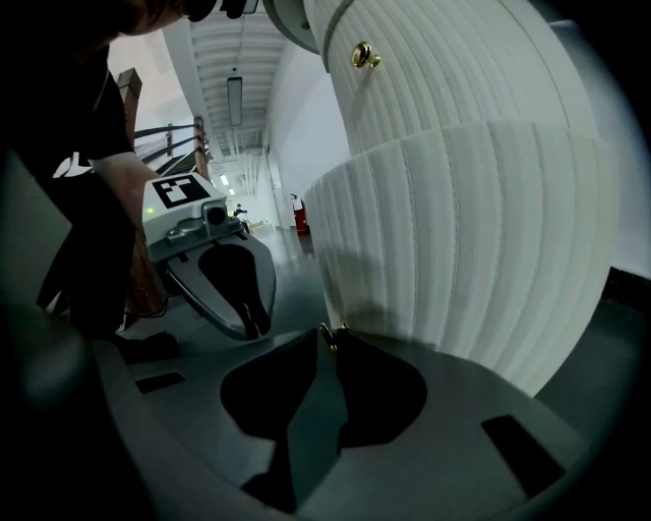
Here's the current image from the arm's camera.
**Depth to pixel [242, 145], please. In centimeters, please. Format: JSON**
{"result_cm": 320}

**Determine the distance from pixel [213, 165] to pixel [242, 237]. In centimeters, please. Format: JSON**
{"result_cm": 550}

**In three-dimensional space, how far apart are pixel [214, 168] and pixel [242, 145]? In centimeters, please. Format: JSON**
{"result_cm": 140}

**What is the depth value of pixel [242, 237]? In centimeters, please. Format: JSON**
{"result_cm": 16}

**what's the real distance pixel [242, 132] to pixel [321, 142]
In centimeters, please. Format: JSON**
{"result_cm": 313}

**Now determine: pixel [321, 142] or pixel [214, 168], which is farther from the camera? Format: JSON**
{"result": "pixel [214, 168]"}

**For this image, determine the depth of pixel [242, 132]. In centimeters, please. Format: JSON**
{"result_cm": 269}

